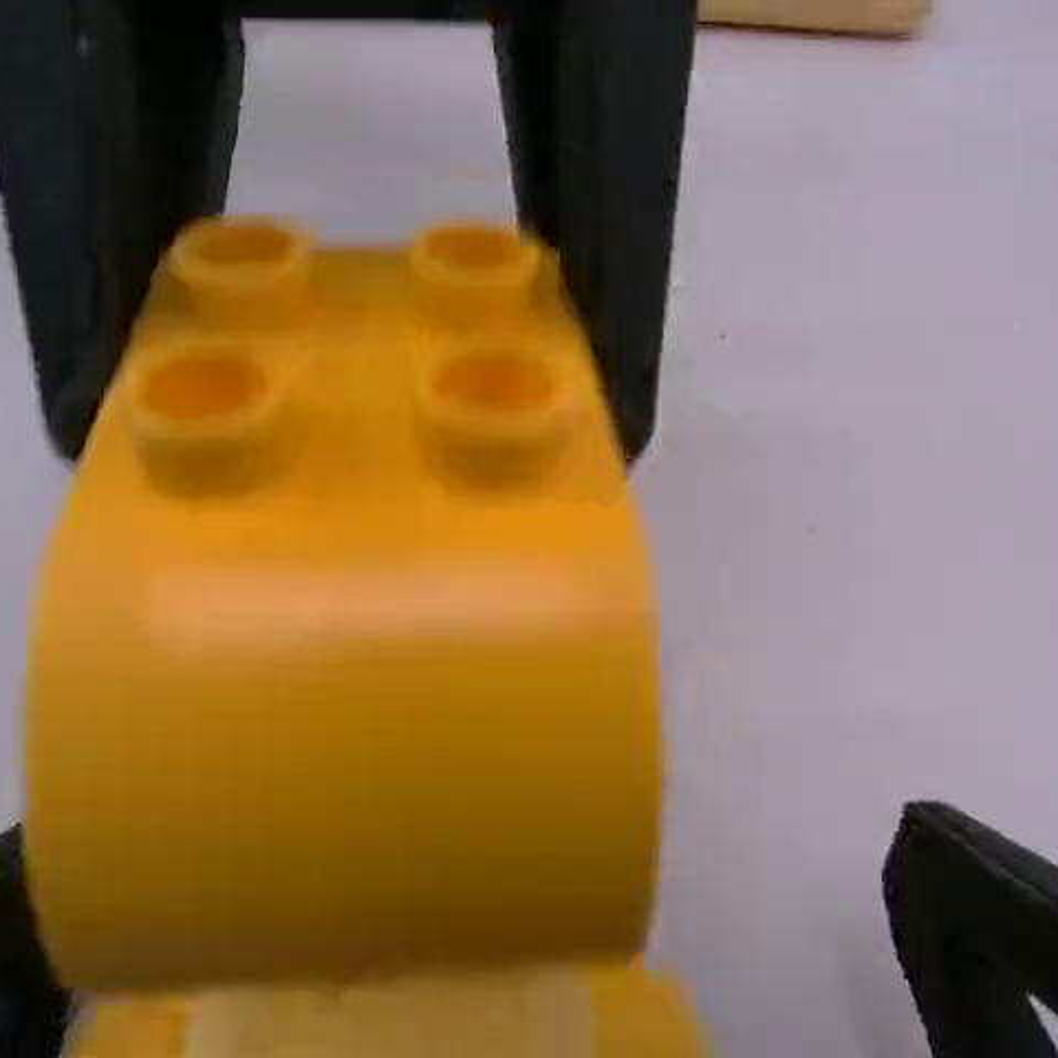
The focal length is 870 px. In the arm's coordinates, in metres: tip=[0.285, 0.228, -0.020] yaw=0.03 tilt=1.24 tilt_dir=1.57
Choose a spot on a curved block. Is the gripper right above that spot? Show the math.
Curved block: at (340, 750)
Spot straight below the gripper: (493, 856)
Offset right in the picture: about -0.013 m
Offset up in the picture: about -0.021 m (measured in the arm's xy plane; from this camera angle, the point appears above the landing spot)
Picture right, in the arm's axes = (cos(yaw), sin(yaw)) = (cos(0.03), sin(0.03)) = (1.000, 0.030)
Picture up, in the arm's axes = (-sin(yaw), cos(yaw)) = (-0.030, 1.000)
Move = offset right * picture right + offset up * picture up = -0.013 * (1.000, 0.030) + (-0.021) * (-0.030, 1.000) = (-0.012, -0.021) m
Target = tip + move = (0.285, 0.228) + (-0.012, -0.021) = (0.273, 0.207) m
Distance to move = sqrt((-0.012)^2 + (-0.021)^2) = 0.024 m
Lined up (within 0.02 m)? 0.024 >= 0.02, so no
